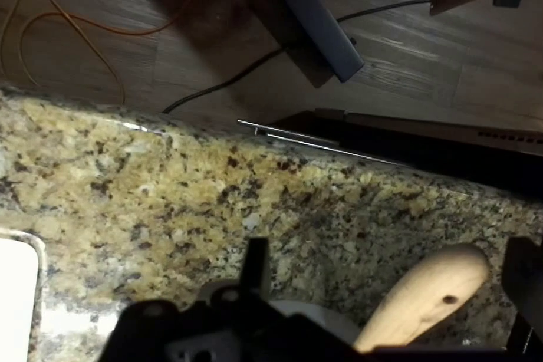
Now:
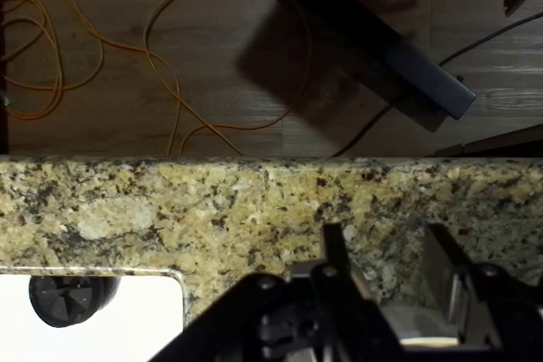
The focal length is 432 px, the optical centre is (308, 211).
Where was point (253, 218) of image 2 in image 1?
[145, 189]
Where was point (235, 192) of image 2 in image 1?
[127, 155]
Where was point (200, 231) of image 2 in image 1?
[74, 194]
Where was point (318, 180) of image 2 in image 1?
[229, 159]
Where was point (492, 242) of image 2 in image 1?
[383, 248]
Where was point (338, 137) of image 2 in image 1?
[221, 68]
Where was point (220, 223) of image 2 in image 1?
[101, 188]
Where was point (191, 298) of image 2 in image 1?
[51, 271]
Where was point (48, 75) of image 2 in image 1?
out of view
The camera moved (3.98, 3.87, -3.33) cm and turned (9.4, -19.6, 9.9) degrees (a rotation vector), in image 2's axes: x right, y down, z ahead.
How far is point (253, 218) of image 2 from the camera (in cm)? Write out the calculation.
In image 1: (145, 189)
Lens distortion: small
With the camera's turn undone = (145, 189) rotated by (-9.4, 19.6, -9.9) degrees = (304, 274)
Shift in y = 274 - 218 = 56 px
Pixels from centre = 274 - 211 = 63 px
Depth = (focal length * move down - pixels from centre * move ahead) / shift = (432 * 3.87 - 63 * (-3.33)) / 56 = (1671.84 - (-209.79)) / 56 = 1881.63 / 56 = 33.6 cm
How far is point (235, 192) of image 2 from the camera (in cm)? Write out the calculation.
In image 1: (127, 155)
Lens distortion: small
With the camera's turn undone = (127, 155) rotated by (-9.4, 19.6, -9.9) degrees = (284, 245)
Shift in y = 245 - 192 = 53 px
Pixels from centre = 245 - 211 = 34 px
Depth = (focal length * move down - pixels from centre * move ahead) / shift = (432 * 3.87 - 34 * (-3.33)) / 53 = (1671.84 - (-113.22)) / 53 = 1785.06 / 53 = 33.7 cm
